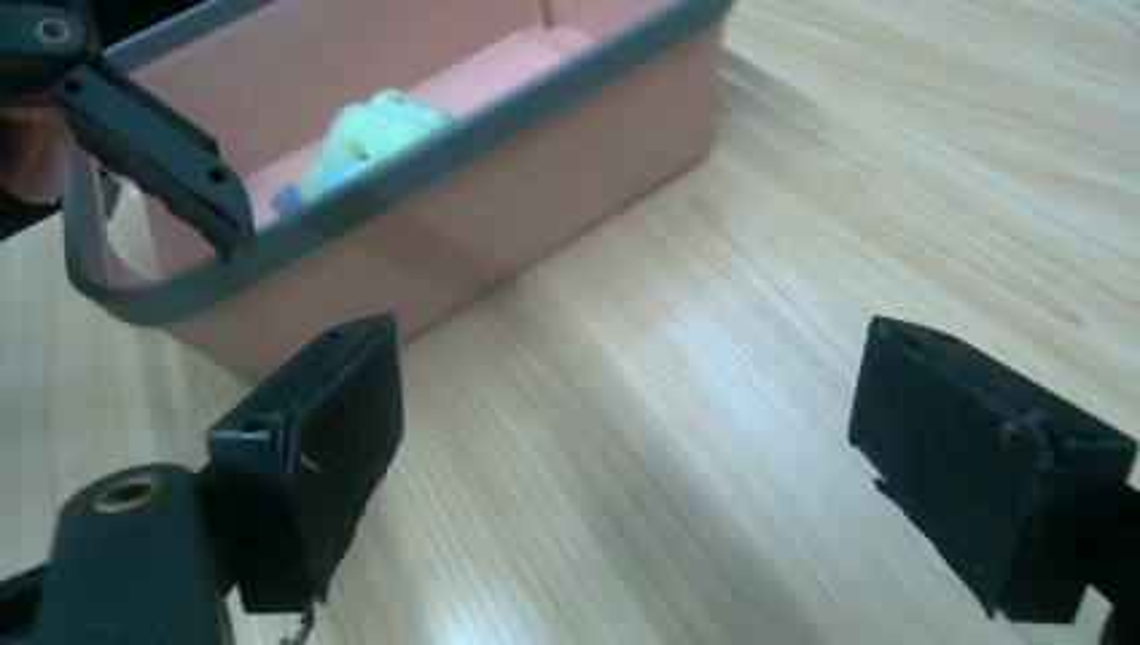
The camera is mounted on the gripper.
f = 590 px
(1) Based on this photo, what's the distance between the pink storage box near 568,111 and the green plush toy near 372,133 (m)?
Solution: ~0.099 metres
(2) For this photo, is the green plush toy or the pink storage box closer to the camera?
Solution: the pink storage box
